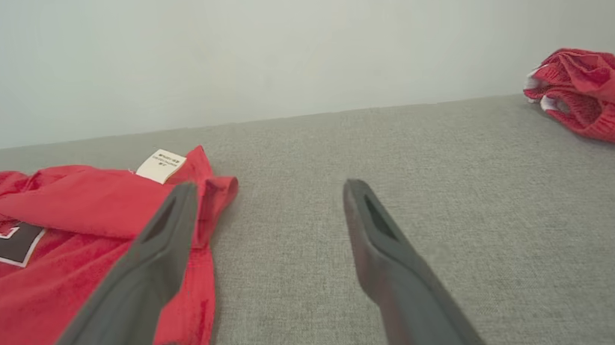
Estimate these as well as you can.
- Estimate how far from the lens the garment at x=28, y=258 is.
- 0.238 m
- Guess how far the point at x=93, y=196 is from the lens.
- 0.247 m
- Can you tell me which is farther away, the point at x=307, y=284 or the point at x=159, y=16?
- The point at x=159, y=16
- How much is the distance from the point at x=126, y=207 to the garment at x=28, y=258?
- 0.080 m
- How far does the camera sit from the point at x=535, y=281?
- 0.200 m
- Judging from the image, how far is the point at x=307, y=284 from the point at x=536, y=288?
- 0.121 m
